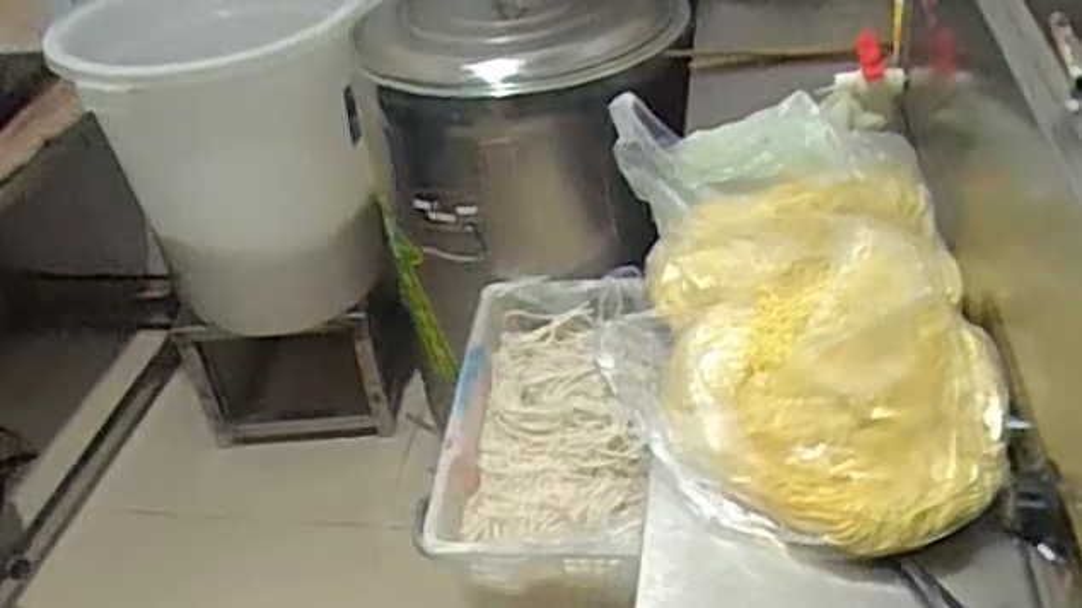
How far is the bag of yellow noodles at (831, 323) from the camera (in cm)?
73.3
